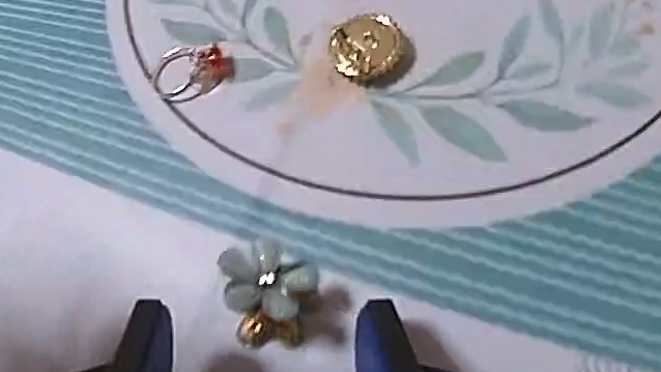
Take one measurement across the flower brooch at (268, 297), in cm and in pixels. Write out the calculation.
True size ≈ 2.3 cm
Opposite edges: (267, 239), (270, 340)
Size in the image = √((270 - 267)² + (340 - 239)²) = 101 px
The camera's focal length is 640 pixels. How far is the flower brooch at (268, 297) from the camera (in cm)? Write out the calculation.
Distance from the camera = focal length × true size / size in the image = 640 × 2.3 / 101 = 14.6 cm
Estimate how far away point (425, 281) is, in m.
0.13
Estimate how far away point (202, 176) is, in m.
0.16
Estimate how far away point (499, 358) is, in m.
0.12
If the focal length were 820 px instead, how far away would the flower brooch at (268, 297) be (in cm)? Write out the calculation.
Distance from the camera = focal length × true size / size in the image = 820 × 2.3 / 101 = 18.7 cm
